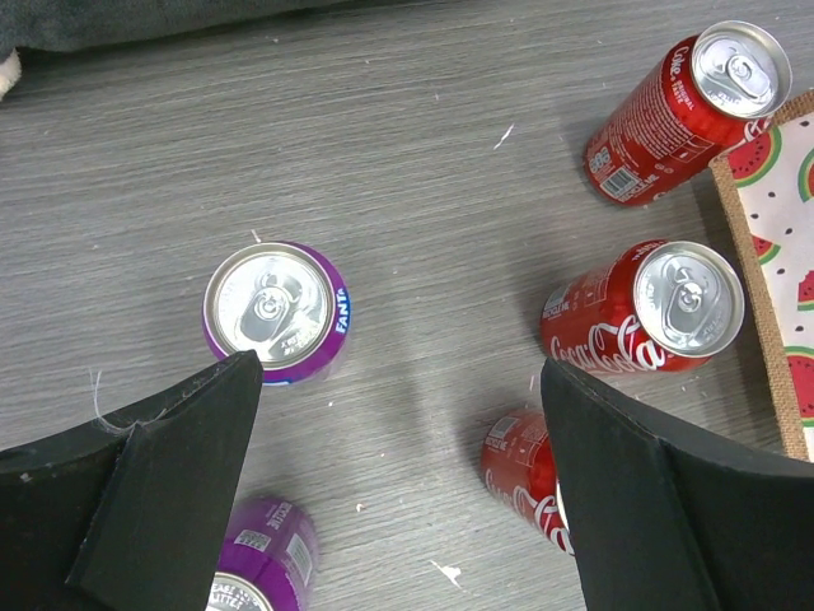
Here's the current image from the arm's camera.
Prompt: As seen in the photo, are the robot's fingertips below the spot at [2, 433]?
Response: no

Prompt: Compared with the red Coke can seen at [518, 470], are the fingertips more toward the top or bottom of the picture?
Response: top

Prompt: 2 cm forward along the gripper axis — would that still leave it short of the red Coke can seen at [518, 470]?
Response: no

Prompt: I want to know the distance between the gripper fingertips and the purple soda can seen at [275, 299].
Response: around 8.0 cm

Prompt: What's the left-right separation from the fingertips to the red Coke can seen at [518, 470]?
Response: right 5.5 cm

